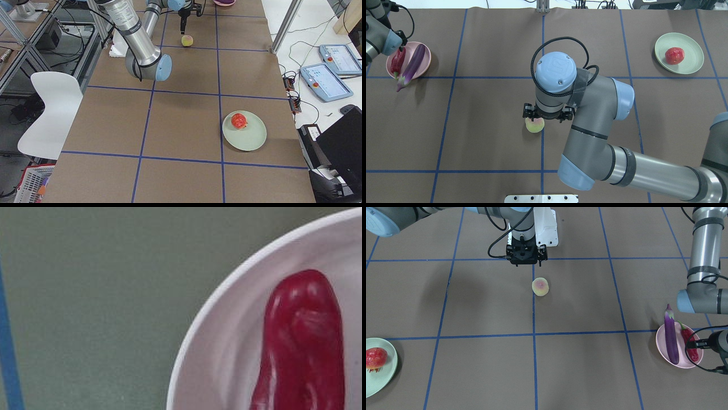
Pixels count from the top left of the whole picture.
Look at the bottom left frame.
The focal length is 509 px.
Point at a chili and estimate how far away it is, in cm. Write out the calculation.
Position in the image: (300, 401)
Edge pixels: (257, 382), (344, 389)
Size in pixels = √((344 - 257)² + (389 - 382)²) = 87 px
Actual size ≈ 3.3 cm
Distance = focal length × actual size / size in pixels = 509 × 3.3 / 87 = 19.3 cm
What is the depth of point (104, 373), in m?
0.25
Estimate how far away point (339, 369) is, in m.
0.19
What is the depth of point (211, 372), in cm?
20.9
